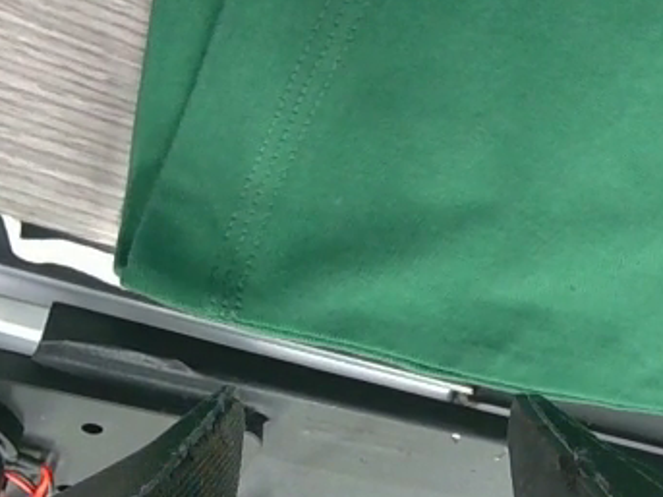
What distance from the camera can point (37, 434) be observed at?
23.5 cm

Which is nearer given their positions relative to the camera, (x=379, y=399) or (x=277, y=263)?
(x=277, y=263)

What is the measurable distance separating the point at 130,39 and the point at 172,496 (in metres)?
0.09

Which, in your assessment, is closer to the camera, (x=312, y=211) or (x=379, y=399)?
(x=312, y=211)

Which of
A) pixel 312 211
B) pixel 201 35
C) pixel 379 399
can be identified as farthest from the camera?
pixel 379 399

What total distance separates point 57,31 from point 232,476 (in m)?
0.09

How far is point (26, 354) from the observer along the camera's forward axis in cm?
21.7

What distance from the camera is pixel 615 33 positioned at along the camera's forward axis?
14.5 cm

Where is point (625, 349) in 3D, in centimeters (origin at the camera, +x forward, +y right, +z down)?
(21.1, 8.5, 2.9)

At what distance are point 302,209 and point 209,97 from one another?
0.113 feet

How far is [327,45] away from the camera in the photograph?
14.6cm

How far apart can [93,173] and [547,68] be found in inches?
3.84

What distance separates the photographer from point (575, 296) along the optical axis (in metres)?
0.20

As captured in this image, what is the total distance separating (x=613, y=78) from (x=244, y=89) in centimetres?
7.4

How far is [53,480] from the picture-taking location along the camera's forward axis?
252mm

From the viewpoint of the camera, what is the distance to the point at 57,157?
0.17 m

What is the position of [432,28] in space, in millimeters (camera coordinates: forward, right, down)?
(144, 19, -41)

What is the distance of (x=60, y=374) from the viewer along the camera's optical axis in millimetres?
220

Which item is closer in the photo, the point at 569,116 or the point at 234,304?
the point at 569,116

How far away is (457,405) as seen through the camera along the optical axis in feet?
0.83

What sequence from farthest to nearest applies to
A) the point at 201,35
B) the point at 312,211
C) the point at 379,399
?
1. the point at 379,399
2. the point at 312,211
3. the point at 201,35

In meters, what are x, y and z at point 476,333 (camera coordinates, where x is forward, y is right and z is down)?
(0.199, 0.039, 0.023)

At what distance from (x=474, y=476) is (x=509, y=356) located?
0.276 ft
